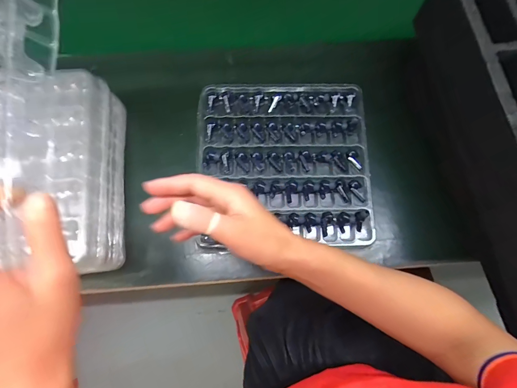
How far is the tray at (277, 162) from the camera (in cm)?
44.2
